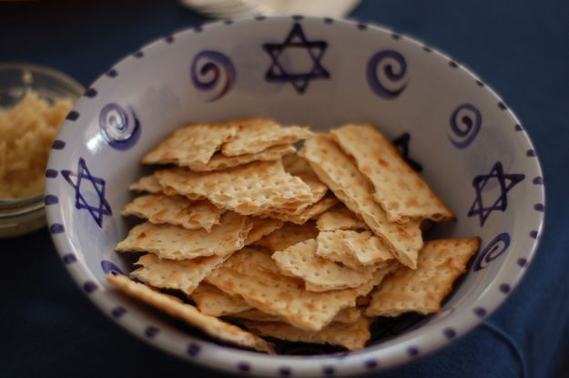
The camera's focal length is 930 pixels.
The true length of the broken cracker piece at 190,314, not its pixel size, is 0.087 m.
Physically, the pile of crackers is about 0.191 m in length.
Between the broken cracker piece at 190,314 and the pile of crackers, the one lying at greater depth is the pile of crackers.
